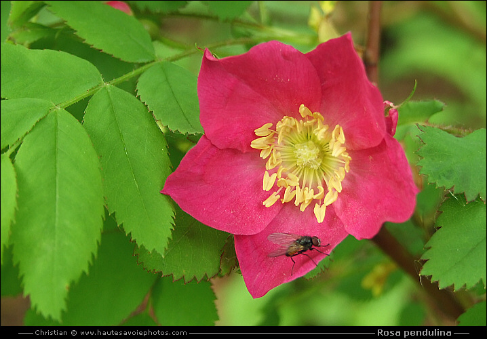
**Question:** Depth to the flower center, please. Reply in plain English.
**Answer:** The flower center has a depth from the camera of 13.5cm.

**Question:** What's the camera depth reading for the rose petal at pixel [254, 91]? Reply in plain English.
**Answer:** The rose petal at pixel [254, 91] lies at roughly 12.1cm from the camera.

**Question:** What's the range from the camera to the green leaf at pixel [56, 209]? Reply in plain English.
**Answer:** Seen from the camera, the green leaf at pixel [56, 209] lies at a depth of 10.9cm.

